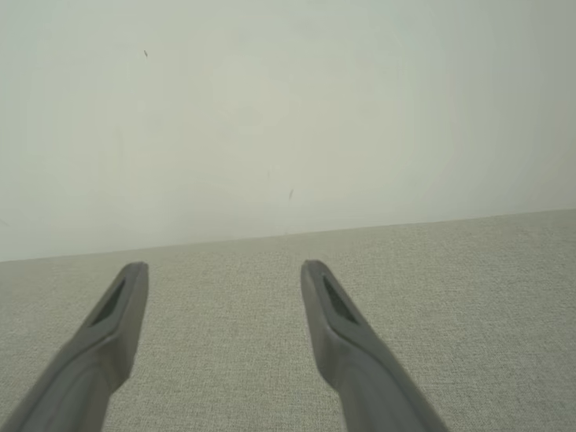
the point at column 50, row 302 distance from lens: 36.0 centimeters
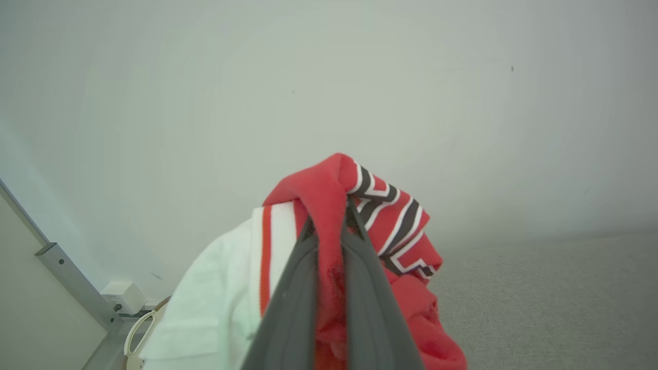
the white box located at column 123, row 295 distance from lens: 60.8 centimeters
